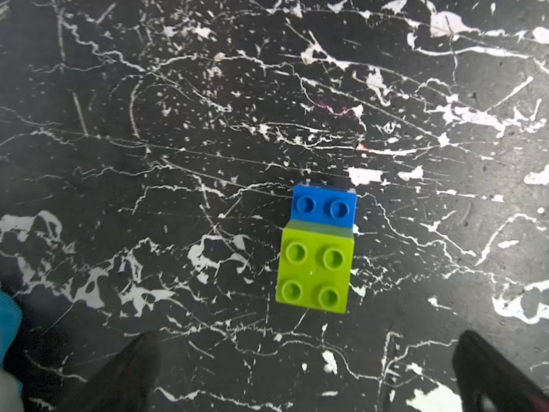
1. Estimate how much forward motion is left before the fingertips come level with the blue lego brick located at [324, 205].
about 0.066 m
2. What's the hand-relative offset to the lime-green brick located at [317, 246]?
0.003 m to the right, 0.001 m up and 0.045 m forward
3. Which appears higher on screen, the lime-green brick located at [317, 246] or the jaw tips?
the lime-green brick located at [317, 246]
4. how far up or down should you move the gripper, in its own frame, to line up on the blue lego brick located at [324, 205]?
0.008 m up
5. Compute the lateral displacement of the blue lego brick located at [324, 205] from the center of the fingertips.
0.007 m to the right
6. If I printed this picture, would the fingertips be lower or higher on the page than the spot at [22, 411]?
higher
